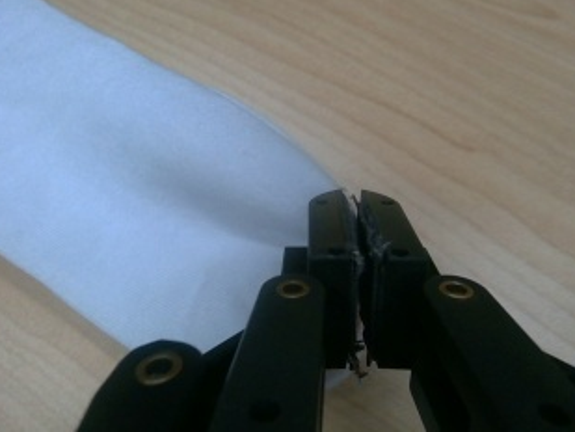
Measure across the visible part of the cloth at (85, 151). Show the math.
Actual size ≈ 8.8 cm
Opposite edges: (13, 261), (147, 59)
Size in pixels = √((147 - 13)² + (261 - 59)²) = 242 px
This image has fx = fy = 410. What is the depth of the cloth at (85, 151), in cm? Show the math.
Depth = focal length × actual size / size in pixels = 410 × 8.8 / 242 = 14.9 cm
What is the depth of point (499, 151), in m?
0.162
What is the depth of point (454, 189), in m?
0.154
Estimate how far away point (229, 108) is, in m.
0.156
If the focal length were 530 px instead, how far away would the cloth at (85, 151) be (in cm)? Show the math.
Depth = focal length × actual size / size in pixels = 530 × 8.8 / 242 = 19.3 cm
